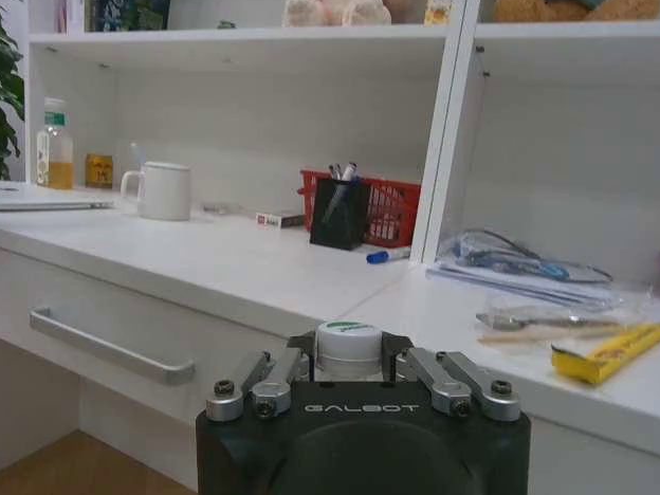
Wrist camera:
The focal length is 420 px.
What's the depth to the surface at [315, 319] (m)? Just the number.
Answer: 0.340
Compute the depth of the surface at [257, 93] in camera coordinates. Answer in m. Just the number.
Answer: 0.998
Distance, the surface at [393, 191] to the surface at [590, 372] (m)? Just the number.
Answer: 0.480
